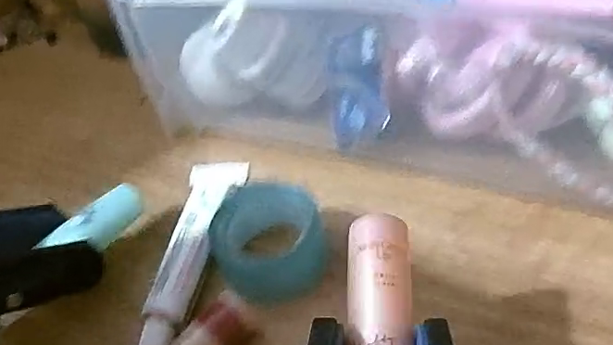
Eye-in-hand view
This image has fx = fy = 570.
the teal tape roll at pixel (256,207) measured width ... 3.8 cm
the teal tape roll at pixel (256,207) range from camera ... 19.6 cm
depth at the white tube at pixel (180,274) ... 17.8 cm
